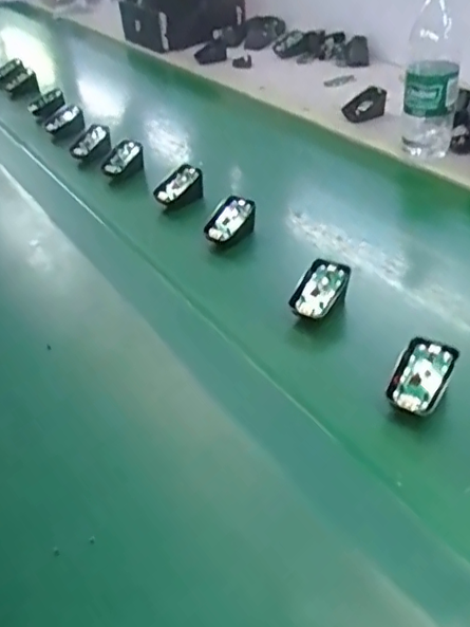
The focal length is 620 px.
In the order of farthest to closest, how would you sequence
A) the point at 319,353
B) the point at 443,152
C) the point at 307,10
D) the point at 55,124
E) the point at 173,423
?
the point at 307,10
the point at 55,124
the point at 443,152
the point at 319,353
the point at 173,423

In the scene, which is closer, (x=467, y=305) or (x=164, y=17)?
(x=467, y=305)

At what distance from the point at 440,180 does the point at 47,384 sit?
578mm

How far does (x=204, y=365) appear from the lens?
55.6 centimetres

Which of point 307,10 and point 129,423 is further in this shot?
point 307,10

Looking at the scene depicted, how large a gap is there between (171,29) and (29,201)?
0.741m

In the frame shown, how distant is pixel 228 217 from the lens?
0.758 metres

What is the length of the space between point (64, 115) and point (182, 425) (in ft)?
2.565

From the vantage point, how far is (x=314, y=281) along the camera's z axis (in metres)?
0.637

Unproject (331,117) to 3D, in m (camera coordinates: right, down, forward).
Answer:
(0.155, -0.315, 1.017)

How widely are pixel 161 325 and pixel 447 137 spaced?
1.708 ft

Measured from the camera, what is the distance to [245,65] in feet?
4.405

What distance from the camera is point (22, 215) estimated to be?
0.899 meters

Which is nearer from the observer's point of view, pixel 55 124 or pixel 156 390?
pixel 156 390

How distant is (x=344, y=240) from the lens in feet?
2.435

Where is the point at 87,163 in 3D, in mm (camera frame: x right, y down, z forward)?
(-238, -241, 1008)

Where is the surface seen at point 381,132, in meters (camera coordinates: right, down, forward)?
(0.237, -0.291, 1.017)

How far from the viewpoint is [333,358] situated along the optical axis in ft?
1.963

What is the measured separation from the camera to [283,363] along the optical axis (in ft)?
1.988

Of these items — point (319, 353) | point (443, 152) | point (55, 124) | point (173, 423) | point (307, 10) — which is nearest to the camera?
point (173, 423)

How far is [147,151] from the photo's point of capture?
0.955 metres

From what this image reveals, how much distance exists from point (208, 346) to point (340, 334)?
0.142 meters

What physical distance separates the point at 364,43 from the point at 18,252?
0.814m
